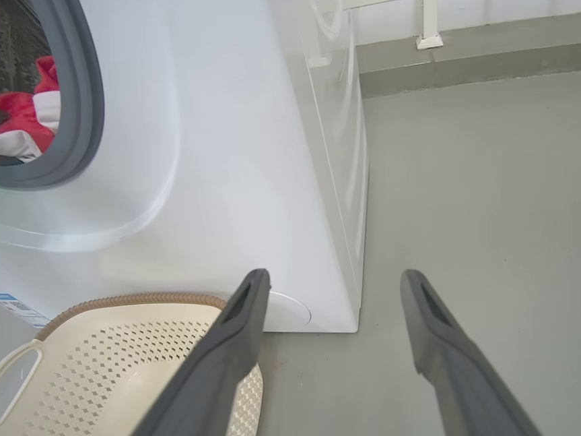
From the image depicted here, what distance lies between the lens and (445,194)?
64.0 centimetres

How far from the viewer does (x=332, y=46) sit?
389mm

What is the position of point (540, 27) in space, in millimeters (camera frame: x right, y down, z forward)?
(734, -565, 937)

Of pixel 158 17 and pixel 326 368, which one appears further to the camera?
pixel 326 368

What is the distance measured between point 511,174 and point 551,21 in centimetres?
69.5

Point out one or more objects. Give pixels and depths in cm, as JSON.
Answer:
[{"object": "washing machine", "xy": [217, 152], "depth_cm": 27.3}, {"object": "basket", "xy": [95, 360], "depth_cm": 49.1}]

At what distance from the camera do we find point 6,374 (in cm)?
63.6

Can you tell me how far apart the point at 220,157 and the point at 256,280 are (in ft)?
0.635

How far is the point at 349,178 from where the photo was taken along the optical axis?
0.453 meters

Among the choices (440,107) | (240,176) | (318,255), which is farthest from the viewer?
(440,107)

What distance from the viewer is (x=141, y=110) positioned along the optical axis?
283mm

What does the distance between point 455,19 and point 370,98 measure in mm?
411

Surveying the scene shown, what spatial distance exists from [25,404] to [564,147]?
3.272 ft

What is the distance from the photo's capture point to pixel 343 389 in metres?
0.422

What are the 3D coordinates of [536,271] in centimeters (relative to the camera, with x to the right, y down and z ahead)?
(37.3, 8.0, 46.1)

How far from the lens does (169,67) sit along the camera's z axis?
240 millimetres

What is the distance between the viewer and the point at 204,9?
20.6 centimetres

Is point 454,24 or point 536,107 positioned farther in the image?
point 454,24
